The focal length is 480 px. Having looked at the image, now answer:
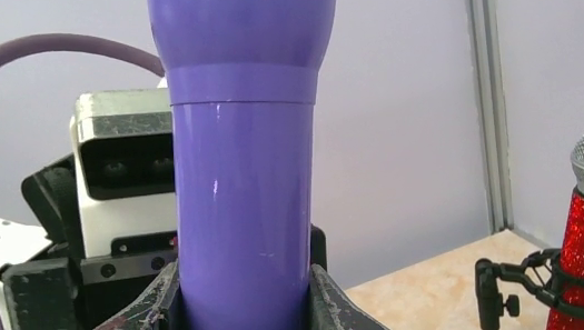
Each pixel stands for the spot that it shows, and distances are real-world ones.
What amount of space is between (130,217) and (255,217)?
0.106 m

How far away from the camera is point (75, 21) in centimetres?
64.3

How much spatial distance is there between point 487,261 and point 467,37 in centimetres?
47.1

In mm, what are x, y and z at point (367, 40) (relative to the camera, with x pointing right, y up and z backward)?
(115, 190, -767)

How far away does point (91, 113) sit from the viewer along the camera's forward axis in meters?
0.170

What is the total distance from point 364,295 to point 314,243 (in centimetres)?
62.2

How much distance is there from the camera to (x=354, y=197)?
834mm

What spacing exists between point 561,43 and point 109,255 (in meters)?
0.690

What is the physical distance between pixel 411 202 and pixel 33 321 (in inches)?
30.21

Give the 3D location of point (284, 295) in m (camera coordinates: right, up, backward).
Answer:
(-0.002, -0.030, -0.110)

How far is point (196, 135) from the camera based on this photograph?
10.4 cm

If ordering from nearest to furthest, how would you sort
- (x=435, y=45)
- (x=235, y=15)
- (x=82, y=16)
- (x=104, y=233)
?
(x=235, y=15)
(x=104, y=233)
(x=82, y=16)
(x=435, y=45)

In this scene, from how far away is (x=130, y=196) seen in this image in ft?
0.625

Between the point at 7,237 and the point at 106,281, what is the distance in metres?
0.183

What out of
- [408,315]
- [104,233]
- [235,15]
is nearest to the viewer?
[235,15]

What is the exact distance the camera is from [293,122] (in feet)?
0.348

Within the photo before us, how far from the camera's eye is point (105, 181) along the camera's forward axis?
18.5cm

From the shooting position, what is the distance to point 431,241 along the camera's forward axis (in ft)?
2.956

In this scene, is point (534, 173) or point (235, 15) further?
point (534, 173)

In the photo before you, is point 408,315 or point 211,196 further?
point 408,315

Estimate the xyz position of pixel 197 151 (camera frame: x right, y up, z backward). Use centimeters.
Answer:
(-2.1, 0.3, -10.4)

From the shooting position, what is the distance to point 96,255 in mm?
192
